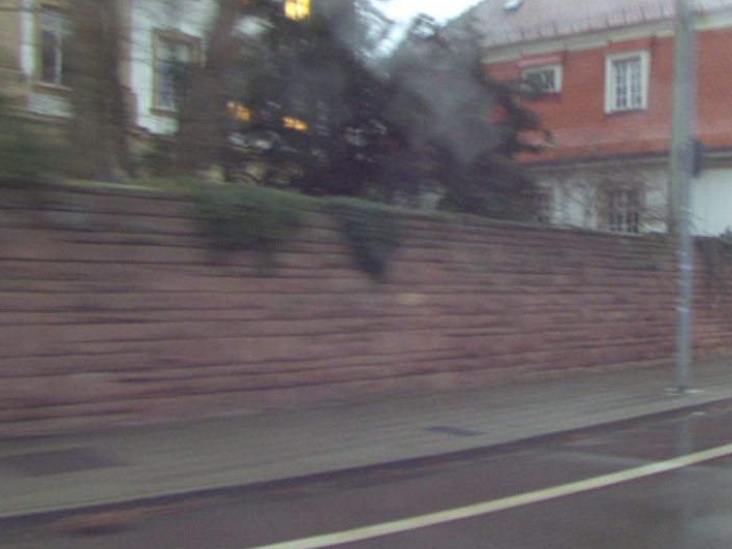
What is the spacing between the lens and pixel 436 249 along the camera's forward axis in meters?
14.0

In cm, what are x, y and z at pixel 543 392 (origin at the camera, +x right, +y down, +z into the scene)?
(244, 155, 1386)

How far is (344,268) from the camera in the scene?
12.8 meters

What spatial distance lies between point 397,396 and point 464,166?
4.51m

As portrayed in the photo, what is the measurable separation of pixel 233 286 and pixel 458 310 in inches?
155

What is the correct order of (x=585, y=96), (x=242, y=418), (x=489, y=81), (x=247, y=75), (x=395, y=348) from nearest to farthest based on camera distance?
1. (x=242, y=418)
2. (x=395, y=348)
3. (x=247, y=75)
4. (x=489, y=81)
5. (x=585, y=96)

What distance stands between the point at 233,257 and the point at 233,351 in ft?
3.30

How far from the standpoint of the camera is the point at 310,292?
40.7ft

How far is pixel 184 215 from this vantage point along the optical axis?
11.2 metres

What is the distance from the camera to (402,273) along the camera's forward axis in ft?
44.3

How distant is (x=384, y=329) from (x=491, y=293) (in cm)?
237

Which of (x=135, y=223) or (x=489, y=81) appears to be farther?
(x=489, y=81)

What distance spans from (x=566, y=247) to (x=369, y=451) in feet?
25.7

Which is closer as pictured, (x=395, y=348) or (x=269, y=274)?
(x=269, y=274)

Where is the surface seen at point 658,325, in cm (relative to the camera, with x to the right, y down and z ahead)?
(546, 91, 1875)

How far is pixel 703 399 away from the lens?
1354 cm

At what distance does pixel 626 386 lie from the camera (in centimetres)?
1467

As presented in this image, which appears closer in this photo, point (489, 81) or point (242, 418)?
point (242, 418)

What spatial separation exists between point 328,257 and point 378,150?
14.4ft

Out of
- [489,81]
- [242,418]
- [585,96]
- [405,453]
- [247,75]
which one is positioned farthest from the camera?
[585,96]

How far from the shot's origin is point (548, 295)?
16084 mm

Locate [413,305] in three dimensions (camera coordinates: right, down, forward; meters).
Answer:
(0.65, 0.40, 13.74)

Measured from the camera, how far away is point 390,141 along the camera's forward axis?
54.1 ft
